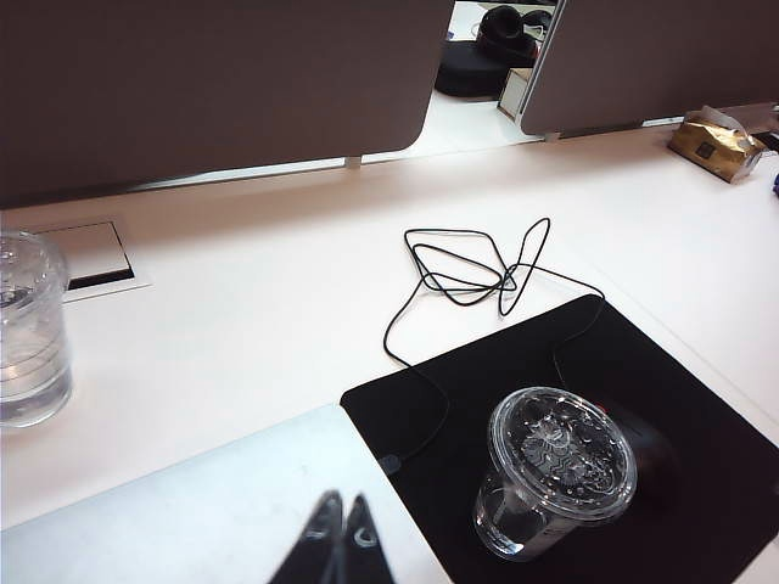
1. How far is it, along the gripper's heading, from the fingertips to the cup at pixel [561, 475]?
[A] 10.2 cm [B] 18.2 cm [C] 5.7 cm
[B]
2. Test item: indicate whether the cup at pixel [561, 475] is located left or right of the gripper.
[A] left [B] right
[B]
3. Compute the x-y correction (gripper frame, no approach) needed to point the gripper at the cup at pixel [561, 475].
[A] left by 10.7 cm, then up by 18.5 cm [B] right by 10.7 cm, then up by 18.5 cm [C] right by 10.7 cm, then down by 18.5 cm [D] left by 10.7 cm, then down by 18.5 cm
[C]
